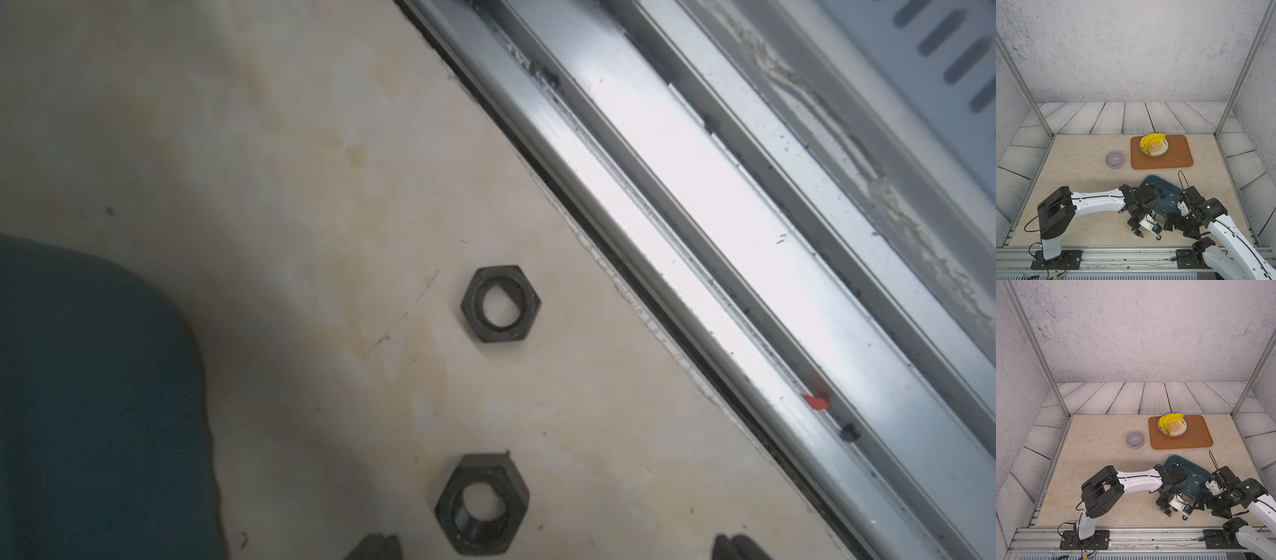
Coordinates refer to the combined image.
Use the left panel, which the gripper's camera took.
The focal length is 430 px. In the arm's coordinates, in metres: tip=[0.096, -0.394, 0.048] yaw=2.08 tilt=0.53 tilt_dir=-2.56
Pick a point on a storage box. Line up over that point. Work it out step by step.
Storage box: at (42, 392)
Spot straight below the gripper: (548, 485)
Gap right in the image ≈ -0.096 m
Gap up in the image ≈ 0.034 m
Image right, in the arm's axes = (cos(yaw), sin(yaw)) = (cos(2.08), sin(2.08)) = (-0.487, 0.873)
Image up, in the arm's axes = (-sin(yaw), cos(yaw)) = (-0.873, -0.487)
Move = gap right × image right + gap up × image up = -0.096 × (-0.487, 0.873) + 0.034 × (-0.873, -0.487) = (0.017, -0.100) m
Target = tip + move = (0.096, -0.394) + (0.017, -0.100) = (0.113, -0.494) m
Length of the move = √(0.017² + (-0.100)²) = 0.101 m
Lined up to begin with (within 0.02 m)? 0.101 ≥ 0.02, so no
